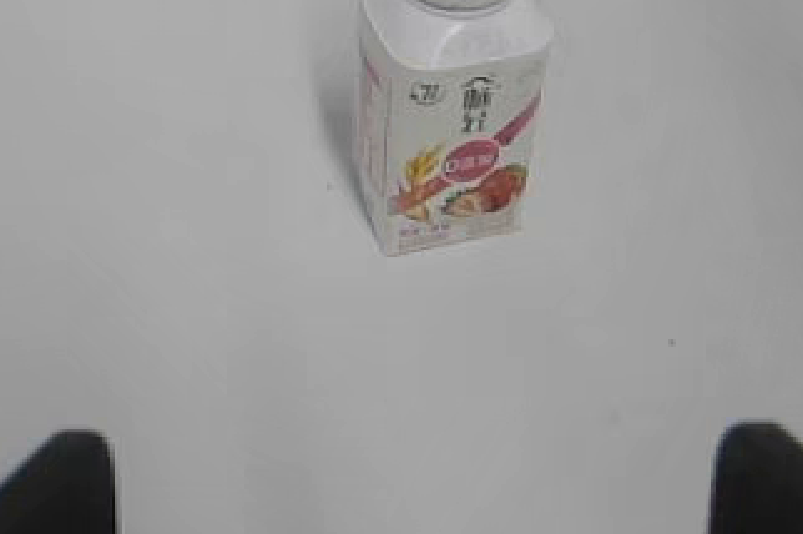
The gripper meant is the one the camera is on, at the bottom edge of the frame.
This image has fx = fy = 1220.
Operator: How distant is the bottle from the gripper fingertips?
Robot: Roughly 0.248 m.
